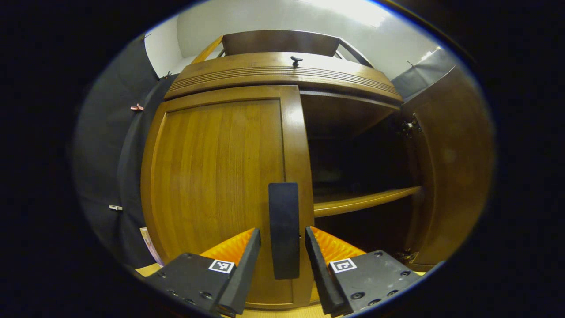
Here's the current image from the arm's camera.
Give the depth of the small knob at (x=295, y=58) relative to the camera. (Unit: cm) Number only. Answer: 21.4
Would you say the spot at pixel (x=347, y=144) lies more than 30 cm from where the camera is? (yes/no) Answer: Yes
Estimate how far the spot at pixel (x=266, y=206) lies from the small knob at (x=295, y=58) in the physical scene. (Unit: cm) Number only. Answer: 30.5
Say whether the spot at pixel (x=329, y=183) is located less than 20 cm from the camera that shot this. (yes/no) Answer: No
